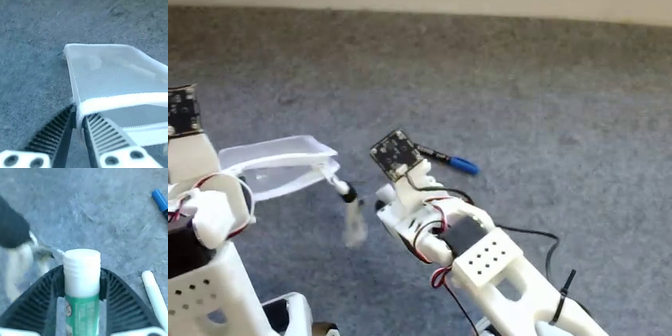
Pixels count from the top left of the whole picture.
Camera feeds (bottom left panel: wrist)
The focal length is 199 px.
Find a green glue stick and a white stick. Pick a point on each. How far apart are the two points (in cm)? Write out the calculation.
Green glue stick: pixel (81, 274), depth ~ 10.9 cm
White stick: pixel (157, 305), depth ~ 18.4 cm
Gap in the image plane ~ 7.9 cm
Depth gap = 18.4 - 10.9 = 7.5 cm
Total distance = sqrt(gap in the image plane**2 + depth gap**2) = sqrt(7.9**2 + 7.5**2) = 10.9 cm
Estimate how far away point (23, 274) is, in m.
0.196
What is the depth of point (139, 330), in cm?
7.8
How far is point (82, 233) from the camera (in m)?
0.209
